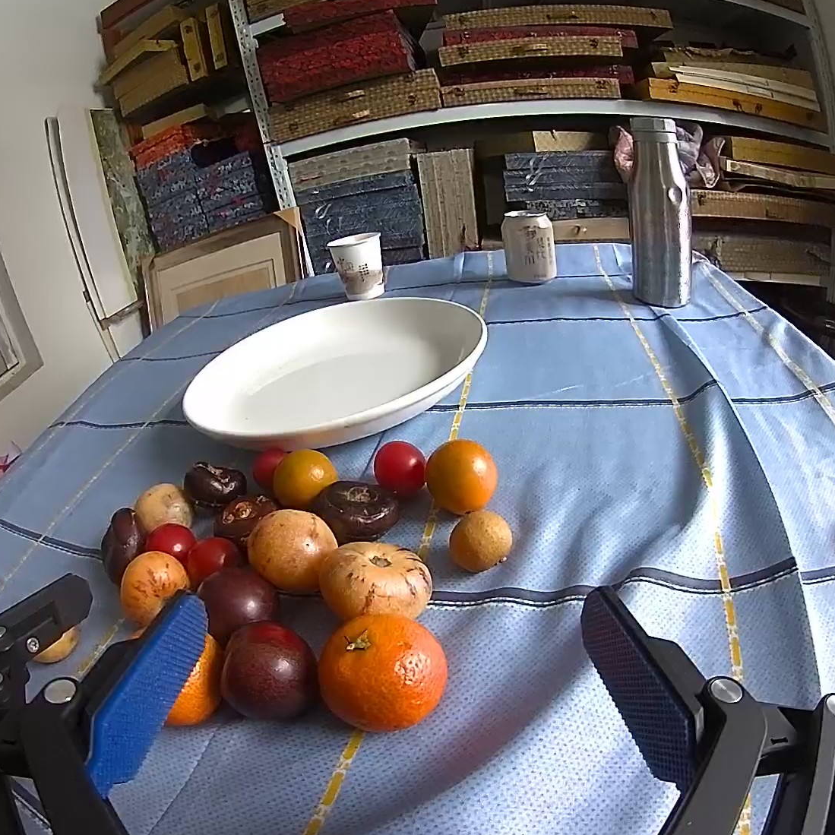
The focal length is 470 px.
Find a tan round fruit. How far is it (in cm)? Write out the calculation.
Location: (361, 579)
Opposite edges: (319, 582), (430, 578)
Size in the image = sqrt((430 - 319)^2 + (582 - 578)^2) = 111 px
Actual size ≈ 4.5 cm
Distance from the camera = focal length * actual size / size in the image = 470 * 4.5 / 111 = 19.1 cm
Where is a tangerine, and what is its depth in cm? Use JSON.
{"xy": [382, 672], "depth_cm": 14.2}
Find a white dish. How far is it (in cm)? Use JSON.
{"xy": [340, 373], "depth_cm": 40.8}
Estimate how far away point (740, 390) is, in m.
0.285
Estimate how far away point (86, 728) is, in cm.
5.8
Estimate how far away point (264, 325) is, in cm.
60.9
